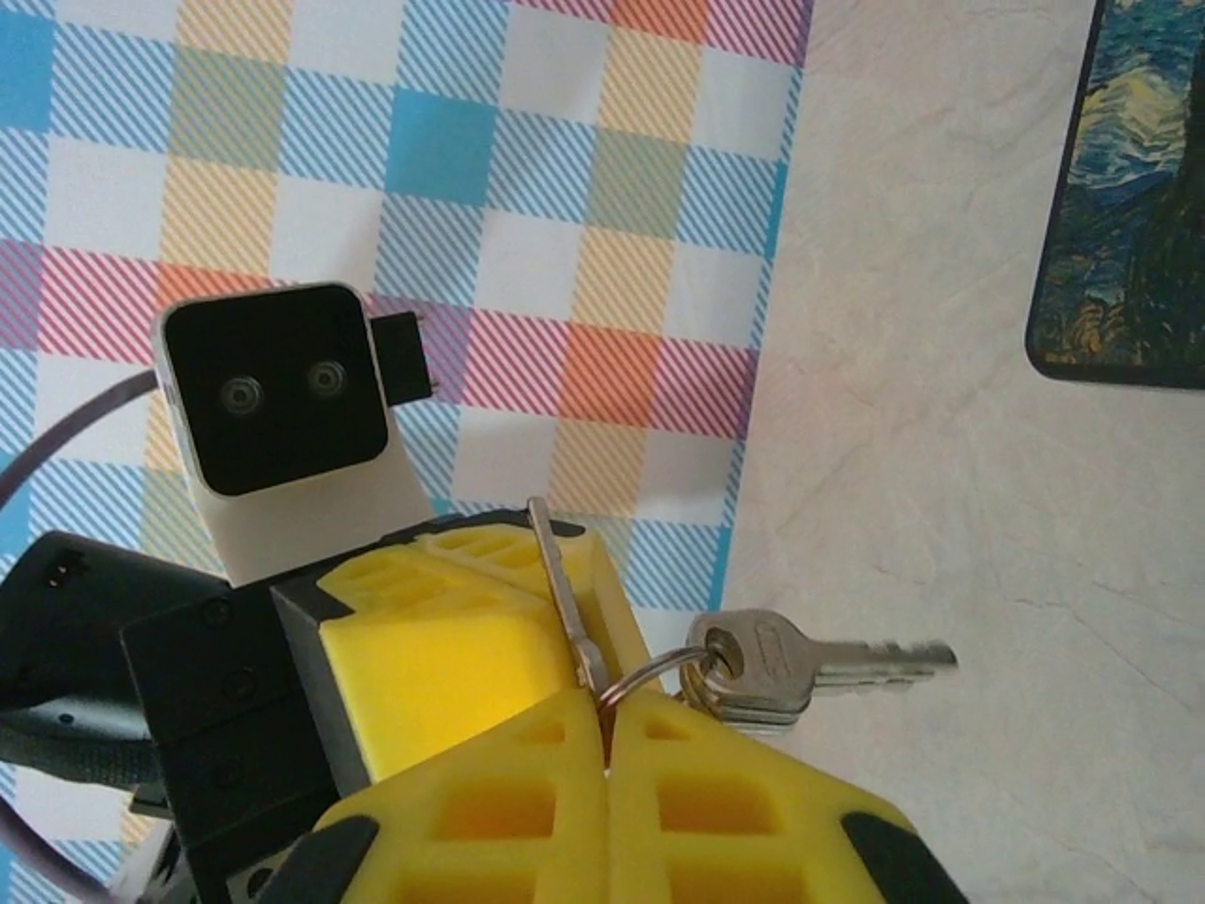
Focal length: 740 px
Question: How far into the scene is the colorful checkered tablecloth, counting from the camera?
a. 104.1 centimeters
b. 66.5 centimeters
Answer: b.

